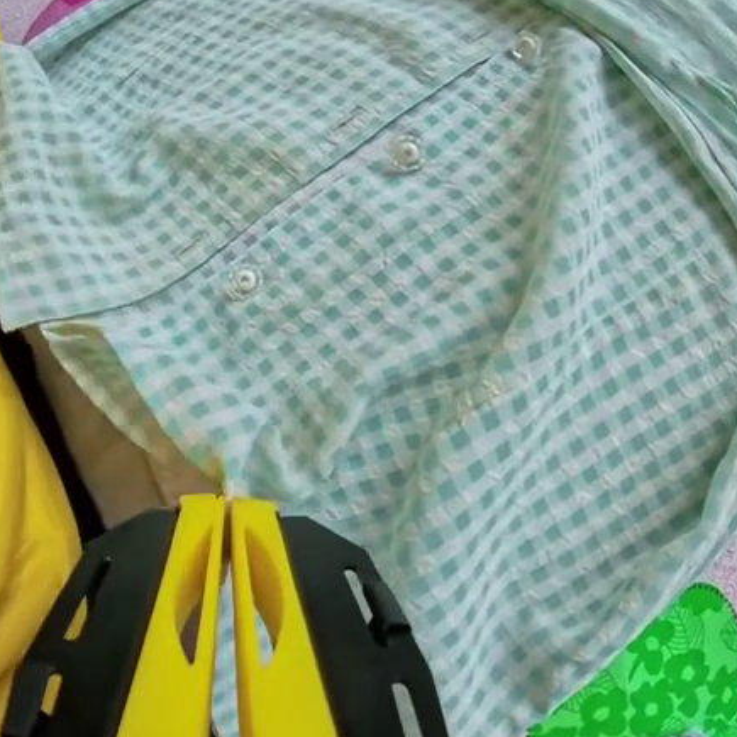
What's the camera's distance to the spot at (170, 94)? (Unit: meters) 0.291
What's the camera's distance to the spot at (592, 302)? (Unit: meters) 0.226
What's the camera's distance to the spot at (353, 221)? (Unit: meters) 0.251
What's the camera's distance to the spot at (126, 710)? (Unit: meters) 0.049
What's the camera's distance to the spot at (512, 126)? (Unit: meters) 0.246
What's the camera's distance to the spot at (348, 226)? (Unit: meters) 0.251
